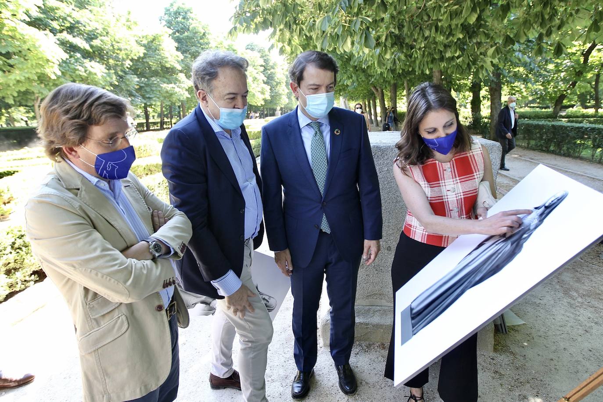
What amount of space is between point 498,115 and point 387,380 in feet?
32.2

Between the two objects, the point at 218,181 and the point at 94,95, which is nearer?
the point at 94,95

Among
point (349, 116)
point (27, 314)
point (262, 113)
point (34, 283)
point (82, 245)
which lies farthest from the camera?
point (262, 113)

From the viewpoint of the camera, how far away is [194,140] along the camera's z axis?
71.0 inches

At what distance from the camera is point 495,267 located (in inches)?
52.2

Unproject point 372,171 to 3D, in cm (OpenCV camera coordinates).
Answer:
(48, -19, 231)

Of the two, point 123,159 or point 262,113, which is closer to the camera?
point 123,159

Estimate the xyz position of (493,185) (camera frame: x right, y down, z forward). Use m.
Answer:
(1.13, -0.09, 2.04)

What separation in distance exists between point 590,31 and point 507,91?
76.4ft

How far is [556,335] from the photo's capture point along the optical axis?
3053 millimetres

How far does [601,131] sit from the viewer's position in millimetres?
10594

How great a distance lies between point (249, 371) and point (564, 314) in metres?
3.12

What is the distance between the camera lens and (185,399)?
2588 mm

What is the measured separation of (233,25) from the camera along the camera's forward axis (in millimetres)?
4250

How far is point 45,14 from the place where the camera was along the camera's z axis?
1656cm

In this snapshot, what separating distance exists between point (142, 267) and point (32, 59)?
15.5 m

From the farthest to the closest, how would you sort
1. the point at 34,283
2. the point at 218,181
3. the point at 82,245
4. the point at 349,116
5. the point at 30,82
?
the point at 30,82 > the point at 34,283 > the point at 349,116 > the point at 218,181 > the point at 82,245

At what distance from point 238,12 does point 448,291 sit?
4012 mm

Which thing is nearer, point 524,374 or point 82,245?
point 82,245

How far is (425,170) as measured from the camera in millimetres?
1961

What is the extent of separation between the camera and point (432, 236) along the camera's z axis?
2031 millimetres

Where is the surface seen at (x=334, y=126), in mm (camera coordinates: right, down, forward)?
(215, -486, 2256)

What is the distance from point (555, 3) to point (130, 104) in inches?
135
